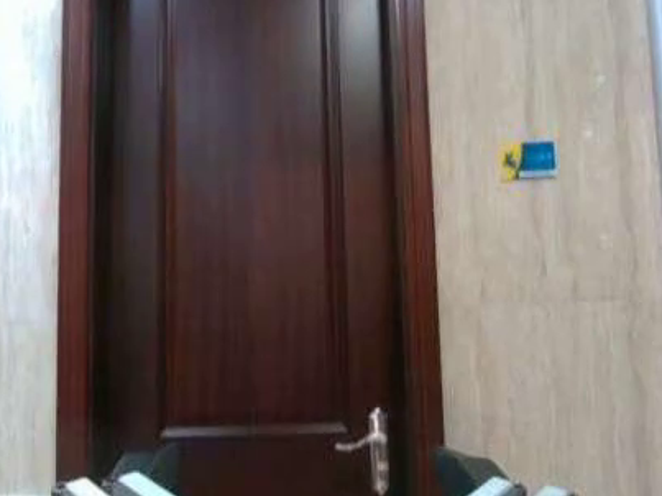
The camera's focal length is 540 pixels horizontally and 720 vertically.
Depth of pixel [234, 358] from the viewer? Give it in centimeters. around 120cm
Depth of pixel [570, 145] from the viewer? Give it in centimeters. around 119cm
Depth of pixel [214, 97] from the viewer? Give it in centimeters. around 126cm
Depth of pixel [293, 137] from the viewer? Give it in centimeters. around 126cm
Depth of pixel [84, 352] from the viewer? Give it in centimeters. around 107cm
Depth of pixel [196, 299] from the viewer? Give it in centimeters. around 121cm
